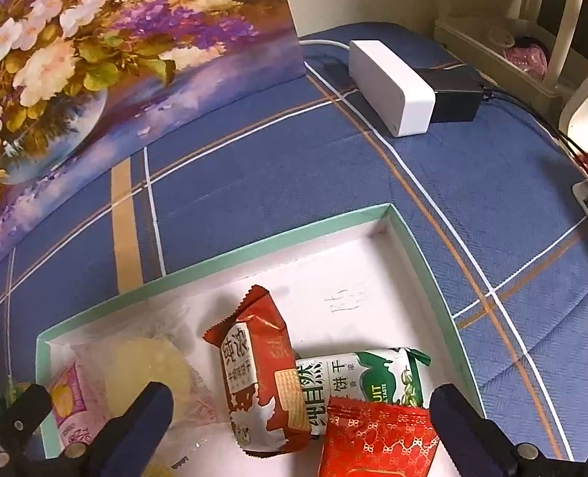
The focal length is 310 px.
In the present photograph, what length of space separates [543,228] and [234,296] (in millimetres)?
242

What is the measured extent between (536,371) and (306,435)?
15.5cm

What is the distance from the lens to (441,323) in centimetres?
15.2

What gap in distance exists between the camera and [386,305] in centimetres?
18.0

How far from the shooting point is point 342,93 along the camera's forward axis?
28.8cm

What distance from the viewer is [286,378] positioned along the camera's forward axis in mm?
135

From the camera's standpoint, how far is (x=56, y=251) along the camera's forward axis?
264 millimetres

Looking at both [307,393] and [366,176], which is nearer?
[307,393]

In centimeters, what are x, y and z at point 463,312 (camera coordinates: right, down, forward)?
(10.7, 4.3, 17.0)

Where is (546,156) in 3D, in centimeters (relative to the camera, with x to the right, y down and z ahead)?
(24.2, -9.4, 22.0)

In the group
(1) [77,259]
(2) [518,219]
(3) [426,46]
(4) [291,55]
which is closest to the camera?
(2) [518,219]

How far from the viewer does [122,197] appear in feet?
0.899

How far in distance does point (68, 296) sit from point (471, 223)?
0.348 m

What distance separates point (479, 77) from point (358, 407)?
37.4 centimetres

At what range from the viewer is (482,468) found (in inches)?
2.13

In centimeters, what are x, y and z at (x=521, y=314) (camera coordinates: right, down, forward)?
(15.2, 4.3, 16.1)

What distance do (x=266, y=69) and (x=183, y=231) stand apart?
195 millimetres

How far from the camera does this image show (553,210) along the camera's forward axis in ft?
0.632

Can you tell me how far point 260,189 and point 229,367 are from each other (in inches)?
5.49

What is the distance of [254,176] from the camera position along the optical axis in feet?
0.820

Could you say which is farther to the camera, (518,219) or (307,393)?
(518,219)

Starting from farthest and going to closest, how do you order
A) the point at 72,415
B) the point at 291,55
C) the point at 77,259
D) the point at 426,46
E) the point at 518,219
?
the point at 426,46
the point at 291,55
the point at 77,259
the point at 518,219
the point at 72,415

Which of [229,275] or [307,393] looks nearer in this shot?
[307,393]
